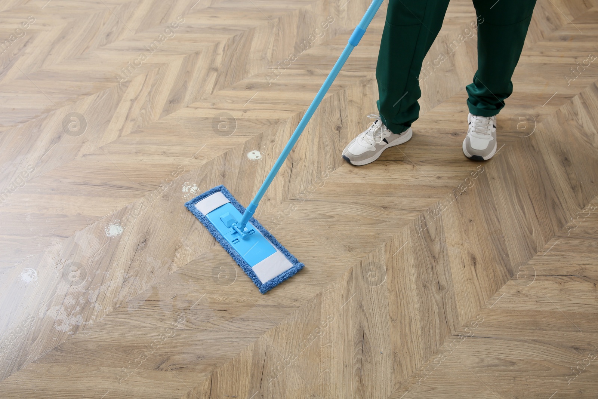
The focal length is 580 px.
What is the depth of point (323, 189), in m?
1.956
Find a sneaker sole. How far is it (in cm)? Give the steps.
Pixel: (379, 153)
Edges: (351, 164), (412, 134)
Size in the image = √((412 - 351)² + (164 - 134)²) = 68 px
Actual size ≈ 24.3 cm
Distance = focal length × actual size / size in the image = 580 × 24.3 / 68 = 207.3 cm
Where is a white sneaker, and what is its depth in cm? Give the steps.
Pixel: (373, 143)
Edges: (342, 157), (410, 127)
Size in the image = √((410 - 342)² + (157 - 127)²) = 74 px
Actual size ≈ 25.7 cm
Distance = focal length × actual size / size in the image = 580 × 25.7 / 74 = 201.4 cm
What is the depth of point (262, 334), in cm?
164.9
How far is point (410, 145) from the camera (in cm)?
209.1
